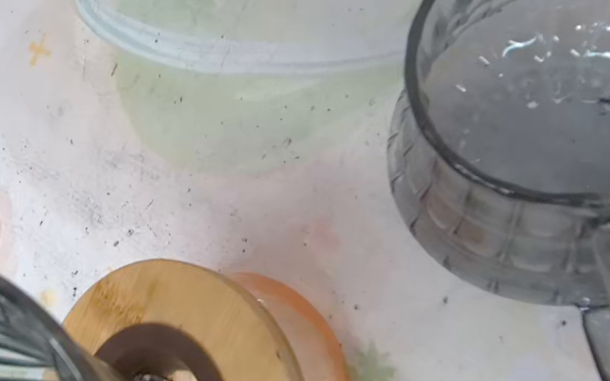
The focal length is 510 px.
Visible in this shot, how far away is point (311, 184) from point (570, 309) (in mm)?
111

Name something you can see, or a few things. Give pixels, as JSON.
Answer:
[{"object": "grey glass pitcher", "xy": [598, 82]}]

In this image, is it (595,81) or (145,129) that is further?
(145,129)

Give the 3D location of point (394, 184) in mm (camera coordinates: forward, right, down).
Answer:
(242, 34, -1)

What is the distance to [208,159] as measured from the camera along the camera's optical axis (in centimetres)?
28.3

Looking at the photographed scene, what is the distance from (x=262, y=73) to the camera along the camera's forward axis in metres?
0.284

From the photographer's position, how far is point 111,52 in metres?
0.323

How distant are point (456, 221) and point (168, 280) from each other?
0.325 feet

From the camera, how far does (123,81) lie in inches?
12.37

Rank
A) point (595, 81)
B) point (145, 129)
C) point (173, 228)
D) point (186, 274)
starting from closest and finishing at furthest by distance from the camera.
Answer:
point (186, 274) < point (595, 81) < point (173, 228) < point (145, 129)

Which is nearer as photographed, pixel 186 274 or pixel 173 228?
pixel 186 274

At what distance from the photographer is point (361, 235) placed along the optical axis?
25.0 centimetres

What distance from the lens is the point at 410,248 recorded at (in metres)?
0.243

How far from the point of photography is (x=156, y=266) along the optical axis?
0.164 meters

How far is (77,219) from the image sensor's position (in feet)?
0.994

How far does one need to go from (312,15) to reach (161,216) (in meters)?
0.128

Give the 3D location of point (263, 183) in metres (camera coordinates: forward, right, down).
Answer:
(0.270, -0.024, -0.003)

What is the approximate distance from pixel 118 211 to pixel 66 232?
0.043m
